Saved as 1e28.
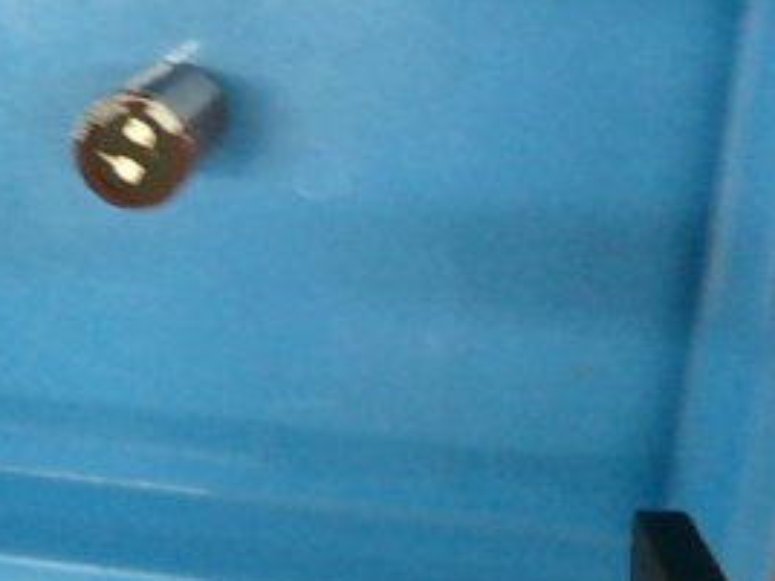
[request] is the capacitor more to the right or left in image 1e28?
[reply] left
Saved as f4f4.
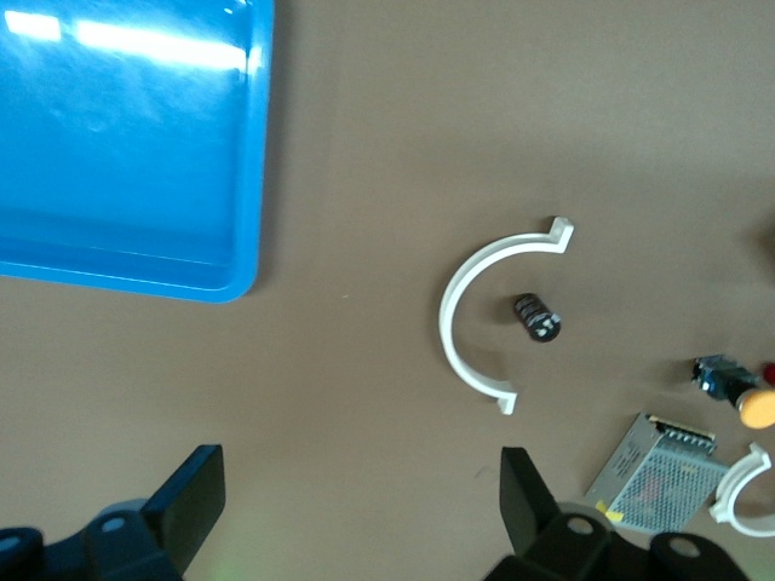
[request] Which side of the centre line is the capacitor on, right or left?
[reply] right
